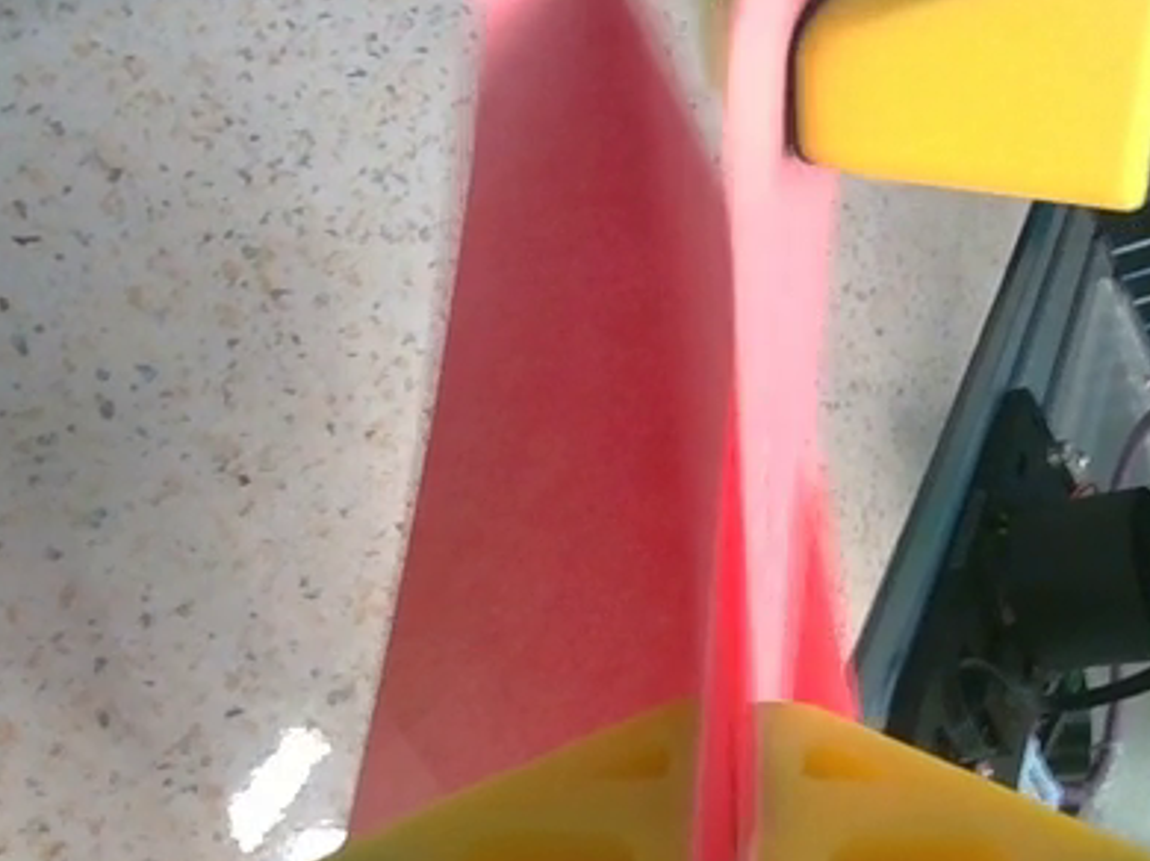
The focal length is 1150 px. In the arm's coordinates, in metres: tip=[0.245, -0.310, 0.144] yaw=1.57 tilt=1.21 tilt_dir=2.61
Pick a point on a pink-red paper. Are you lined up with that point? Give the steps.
Pink-red paper: pixel (620, 549)
Going straight down, the gripper lands at: (7, 825)
Error right in the picture ≈ 0.002 m
Error up in the picture ≈ 0.022 m
Picture right, in the arm's axes = (cos(yaw), sin(yaw)) = (cos(1.57), sin(1.57)) = (0.001, 1.000)
Picture up, in the arm's axes = (-sin(yaw), cos(yaw)) = (-1.000, 0.001)
Move = error right * picture right + error up * picture up = 0.002 * (0.001, 1.000) + 0.022 * (-1.000, 0.001) = (-0.022, 0.002) m
New position = tip + move = (0.245, -0.310) + (-0.022, 0.002) = (0.223, -0.308) m
Distance to move = sqrt((-0.022)^2 + 0.002^2) = 0.022 m
Lined up (within 0.02 m)? 0.022 >= 0.02, so no
